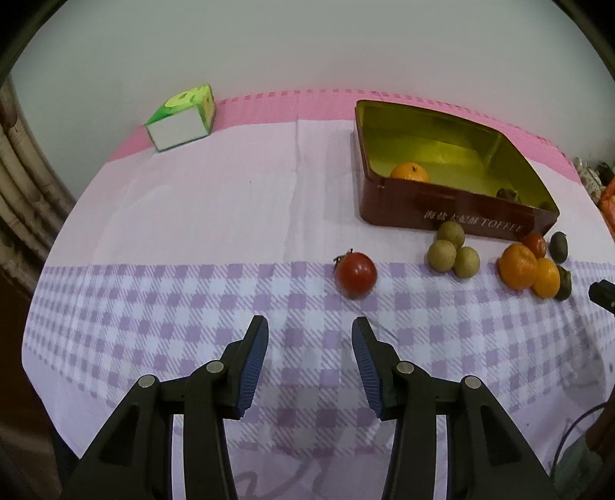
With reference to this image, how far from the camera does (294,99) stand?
36.7cm

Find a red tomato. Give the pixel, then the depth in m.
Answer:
[356,274], 0.151 m

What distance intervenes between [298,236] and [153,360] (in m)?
0.158

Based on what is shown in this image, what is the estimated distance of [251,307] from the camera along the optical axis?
165 millimetres

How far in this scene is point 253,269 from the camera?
18.2 centimetres

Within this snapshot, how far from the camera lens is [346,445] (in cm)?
11.2

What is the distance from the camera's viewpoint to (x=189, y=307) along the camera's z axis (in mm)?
166

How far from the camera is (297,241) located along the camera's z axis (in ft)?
0.636

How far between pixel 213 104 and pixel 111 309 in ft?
1.259

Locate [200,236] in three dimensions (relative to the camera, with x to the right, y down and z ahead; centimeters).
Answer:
(-10.0, -2.2, 20.3)

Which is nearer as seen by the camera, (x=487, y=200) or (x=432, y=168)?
(x=487, y=200)

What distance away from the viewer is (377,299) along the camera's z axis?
0.537 ft

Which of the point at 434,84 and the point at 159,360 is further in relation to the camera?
the point at 434,84

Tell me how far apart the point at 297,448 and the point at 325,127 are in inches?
14.07

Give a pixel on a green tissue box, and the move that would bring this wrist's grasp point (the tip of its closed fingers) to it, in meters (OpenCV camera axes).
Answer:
(181,119), offset (-0.193, -0.248, 0.145)

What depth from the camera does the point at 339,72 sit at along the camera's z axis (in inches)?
14.06

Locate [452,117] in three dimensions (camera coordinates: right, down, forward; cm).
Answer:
(20.1, -19.8, 23.9)

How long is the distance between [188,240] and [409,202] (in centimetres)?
19.6

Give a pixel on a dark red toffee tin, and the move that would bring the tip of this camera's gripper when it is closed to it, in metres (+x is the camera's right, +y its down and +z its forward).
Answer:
(442, 215), offset (0.115, -0.072, 0.046)

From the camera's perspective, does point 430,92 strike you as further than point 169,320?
Yes
